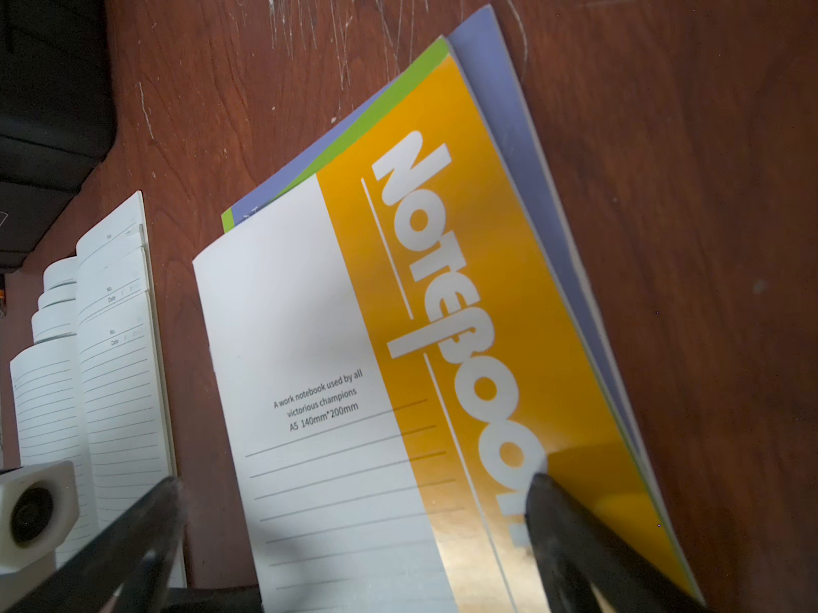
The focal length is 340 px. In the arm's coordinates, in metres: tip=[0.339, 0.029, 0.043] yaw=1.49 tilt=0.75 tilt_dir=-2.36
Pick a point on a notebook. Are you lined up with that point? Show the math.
Notebook: at (334, 317)
Spot straight below the gripper: (412, 456)
Offset right in the picture ~ -0.036 m
Offset up in the picture ~ 0.044 m
Picture right, in the arm's axes = (cos(yaw), sin(yaw)) = (cos(1.49), sin(1.49)) = (0.081, 0.997)
Picture up, in the arm's axes = (-sin(yaw), cos(yaw)) = (-0.997, 0.081)
Move = offset right * picture right + offset up * picture up = -0.036 * (0.081, 0.997) + 0.044 * (-0.997, 0.081) = (-0.047, -0.032) m
Goal = tip + move = (0.339, 0.029) + (-0.047, -0.032) = (0.292, -0.003) m
Length of the move = sqrt((-0.047)**2 + (-0.032)**2) = 0.057 m
Lined up (within 0.02 m)? 0.057 >= 0.02, so no
